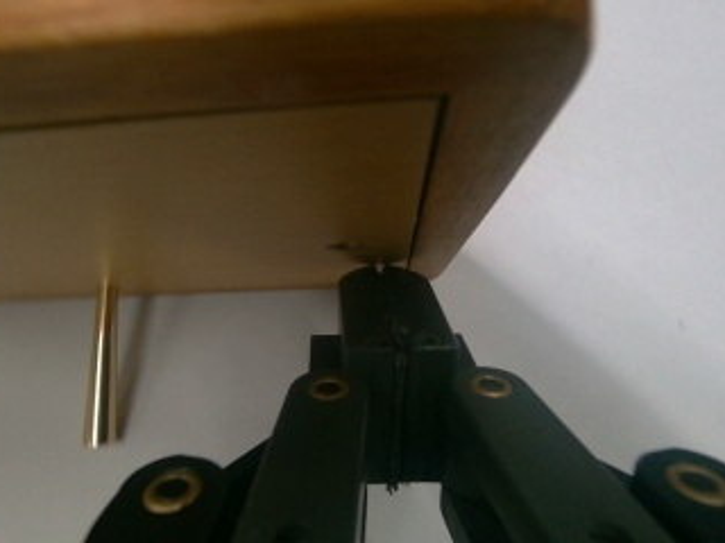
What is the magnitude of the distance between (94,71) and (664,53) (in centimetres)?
21.7

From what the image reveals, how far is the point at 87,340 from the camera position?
141 mm

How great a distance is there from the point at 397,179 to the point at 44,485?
12.3cm

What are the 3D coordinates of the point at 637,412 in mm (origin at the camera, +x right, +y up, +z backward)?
(67, -34, -122)

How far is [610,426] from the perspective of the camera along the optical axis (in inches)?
4.77

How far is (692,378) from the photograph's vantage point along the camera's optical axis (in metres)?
0.126

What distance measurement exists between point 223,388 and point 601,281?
10.9 cm

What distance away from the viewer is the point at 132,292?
0.465 feet

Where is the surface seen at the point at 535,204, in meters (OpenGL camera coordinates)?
(0.054, 0.021, -0.158)

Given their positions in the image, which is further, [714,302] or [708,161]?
[708,161]

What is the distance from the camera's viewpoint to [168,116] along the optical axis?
4.5cm

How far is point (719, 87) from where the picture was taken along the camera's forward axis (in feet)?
0.591

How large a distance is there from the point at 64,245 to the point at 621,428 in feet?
0.414

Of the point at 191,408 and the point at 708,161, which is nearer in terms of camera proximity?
the point at 191,408

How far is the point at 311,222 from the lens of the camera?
75mm

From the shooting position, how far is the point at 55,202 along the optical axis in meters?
0.061

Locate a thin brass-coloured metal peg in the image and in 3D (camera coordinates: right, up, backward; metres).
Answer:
[100,363], at (-0.073, -0.025, -0.133)

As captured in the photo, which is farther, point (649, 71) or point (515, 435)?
point (649, 71)
